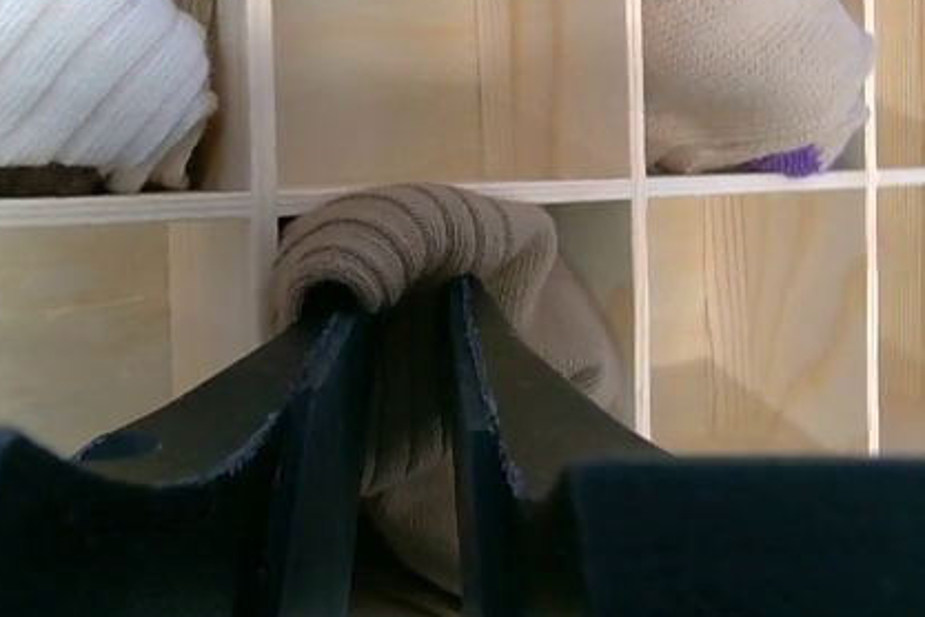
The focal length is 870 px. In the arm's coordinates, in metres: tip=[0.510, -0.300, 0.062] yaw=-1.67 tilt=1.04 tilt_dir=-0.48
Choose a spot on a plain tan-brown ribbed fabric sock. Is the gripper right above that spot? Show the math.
Plain tan-brown ribbed fabric sock: at (389, 243)
Going straight down, the gripper lands at: (408, 290)
Gap right in the picture ≈ -0.012 m
Gap up in the picture ≈ 0.009 m
Picture right, in the arm's axes = (cos(yaw), sin(yaw)) = (cos(-1.67), sin(-1.67)) = (-0.099, -0.995)
Picture up, in the arm's axes = (-sin(yaw), cos(yaw)) = (0.995, -0.099)
Move = gap right * picture right + gap up * picture up = -0.012 * (-0.099, -0.995) + 0.009 * (0.995, -0.099) = (0.010, 0.011) m
Target = tip + move = (0.510, -0.300) + (0.010, 0.011) = (0.520, -0.289) m
Length of the move = sqrt(0.010^2 + 0.011^2) = 0.015 m
Lined up (within 0.02 m)? 0.015 < 0.02, so yes
